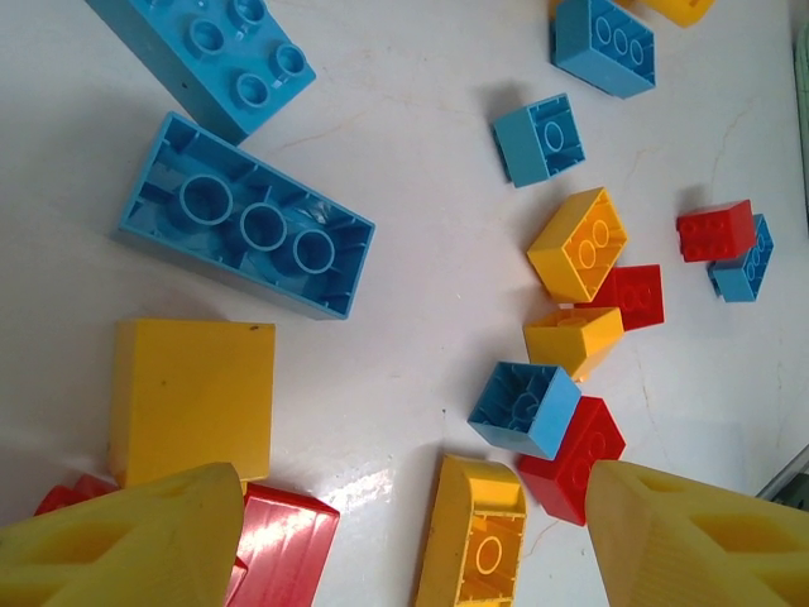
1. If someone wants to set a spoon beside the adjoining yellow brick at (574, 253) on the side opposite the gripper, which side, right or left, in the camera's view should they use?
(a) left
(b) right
b
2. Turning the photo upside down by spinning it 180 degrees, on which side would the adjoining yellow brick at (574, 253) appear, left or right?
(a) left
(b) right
a
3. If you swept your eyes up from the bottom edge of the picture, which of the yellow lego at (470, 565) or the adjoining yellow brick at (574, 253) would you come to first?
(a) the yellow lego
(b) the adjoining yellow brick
a
